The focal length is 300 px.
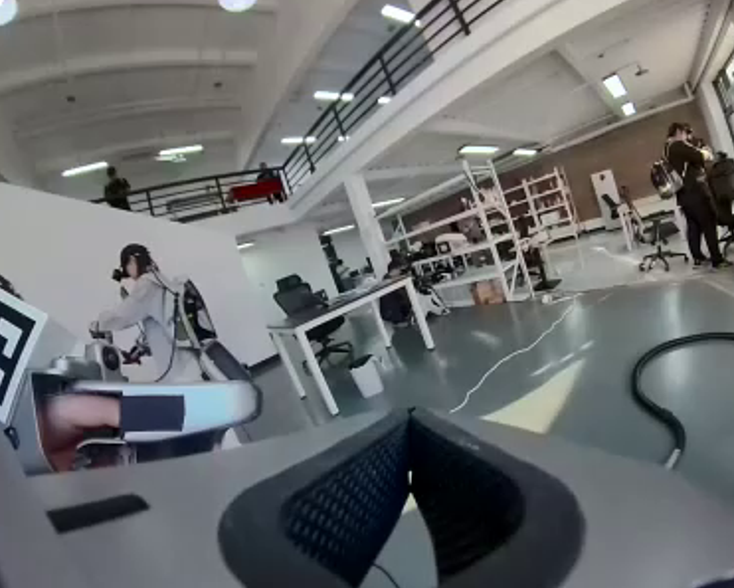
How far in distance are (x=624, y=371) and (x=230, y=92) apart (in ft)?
24.479

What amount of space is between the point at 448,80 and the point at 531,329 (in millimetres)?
2682

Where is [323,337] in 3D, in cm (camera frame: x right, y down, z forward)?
(-50.8, 50.8, 352.3)

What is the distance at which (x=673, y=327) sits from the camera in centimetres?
132.9

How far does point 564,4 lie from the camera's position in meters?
1.499

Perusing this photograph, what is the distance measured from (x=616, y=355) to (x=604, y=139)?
5404mm

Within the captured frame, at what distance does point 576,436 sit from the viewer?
1069 millimetres

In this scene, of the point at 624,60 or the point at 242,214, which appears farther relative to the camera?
the point at 242,214

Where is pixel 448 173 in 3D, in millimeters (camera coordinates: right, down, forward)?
(1579, -2394, 5489)

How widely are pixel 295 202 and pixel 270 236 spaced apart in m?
0.835

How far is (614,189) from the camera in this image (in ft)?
14.725

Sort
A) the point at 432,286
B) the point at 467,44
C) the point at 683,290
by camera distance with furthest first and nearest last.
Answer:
1. the point at 432,286
2. the point at 467,44
3. the point at 683,290

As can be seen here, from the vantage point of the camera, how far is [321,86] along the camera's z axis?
15.504ft

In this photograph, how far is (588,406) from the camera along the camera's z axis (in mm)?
1192

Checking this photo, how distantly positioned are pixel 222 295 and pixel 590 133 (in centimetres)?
712.7

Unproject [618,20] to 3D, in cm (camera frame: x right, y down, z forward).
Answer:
(260.4, -290.0, 173.6)

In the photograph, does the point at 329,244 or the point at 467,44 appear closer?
the point at 467,44

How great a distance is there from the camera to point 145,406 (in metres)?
0.129

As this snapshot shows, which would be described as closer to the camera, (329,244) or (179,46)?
(179,46)

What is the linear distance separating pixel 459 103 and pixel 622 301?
8.660 ft

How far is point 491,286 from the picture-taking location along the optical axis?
3.514m

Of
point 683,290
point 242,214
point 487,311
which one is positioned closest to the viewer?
point 683,290

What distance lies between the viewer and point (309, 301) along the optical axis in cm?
348.2
